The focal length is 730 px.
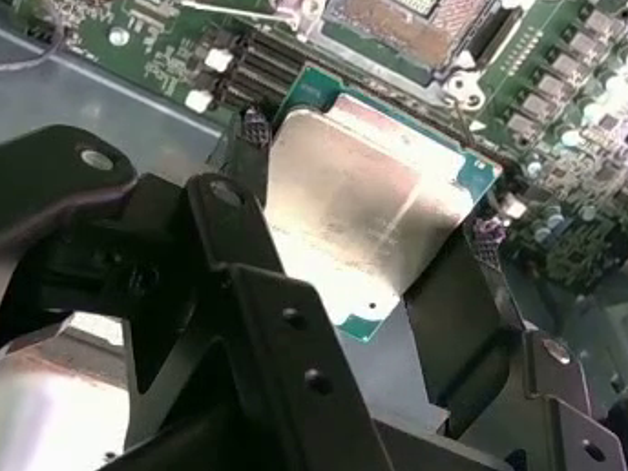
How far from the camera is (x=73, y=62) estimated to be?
302 mm

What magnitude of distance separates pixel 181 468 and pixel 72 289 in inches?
1.64

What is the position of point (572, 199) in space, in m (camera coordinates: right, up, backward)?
(0.122, 0.017, -0.344)

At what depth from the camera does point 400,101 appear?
0.314 meters

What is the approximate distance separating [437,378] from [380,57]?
0.193 meters

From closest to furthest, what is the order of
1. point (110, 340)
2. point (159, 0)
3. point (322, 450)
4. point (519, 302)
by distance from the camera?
point (322, 450), point (110, 340), point (159, 0), point (519, 302)

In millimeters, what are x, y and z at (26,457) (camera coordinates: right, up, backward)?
(-172, -133, -428)

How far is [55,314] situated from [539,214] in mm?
286

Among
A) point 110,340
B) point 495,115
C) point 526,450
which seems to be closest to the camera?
point 526,450

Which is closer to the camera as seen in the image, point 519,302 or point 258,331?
point 258,331

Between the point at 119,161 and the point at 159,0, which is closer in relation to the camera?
the point at 119,161

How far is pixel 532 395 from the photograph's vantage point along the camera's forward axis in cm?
10.9

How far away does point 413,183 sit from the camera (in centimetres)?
14.4

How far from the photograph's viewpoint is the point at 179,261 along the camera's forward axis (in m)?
0.107

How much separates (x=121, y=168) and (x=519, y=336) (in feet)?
0.236

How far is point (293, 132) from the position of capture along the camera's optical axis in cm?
13.7

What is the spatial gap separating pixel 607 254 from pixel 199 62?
8.50 inches

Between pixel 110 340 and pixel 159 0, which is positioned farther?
pixel 159 0

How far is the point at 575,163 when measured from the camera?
0.332 meters

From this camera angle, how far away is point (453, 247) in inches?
5.89

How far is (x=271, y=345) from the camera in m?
0.081

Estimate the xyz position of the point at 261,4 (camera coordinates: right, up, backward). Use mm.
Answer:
(-21, 93, -292)

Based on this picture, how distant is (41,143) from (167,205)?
0.072 ft
